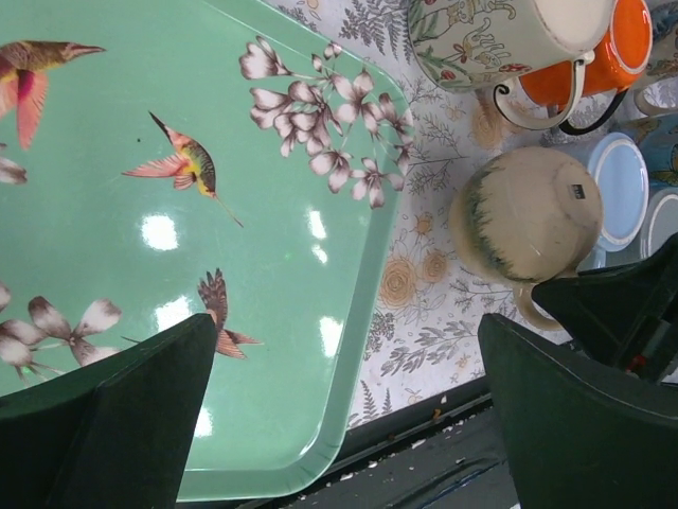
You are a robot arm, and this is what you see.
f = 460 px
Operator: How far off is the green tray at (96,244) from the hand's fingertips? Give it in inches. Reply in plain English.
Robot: The Euclidean distance from the gripper fingertips to the green tray at (96,244) is 7.0 in.
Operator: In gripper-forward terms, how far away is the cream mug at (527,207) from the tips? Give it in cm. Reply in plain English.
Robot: Ignoring sideways offset, the cream mug at (527,207) is ahead of the fingertips along the gripper's pointing direction by 14.1 cm.
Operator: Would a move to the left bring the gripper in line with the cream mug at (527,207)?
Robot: no
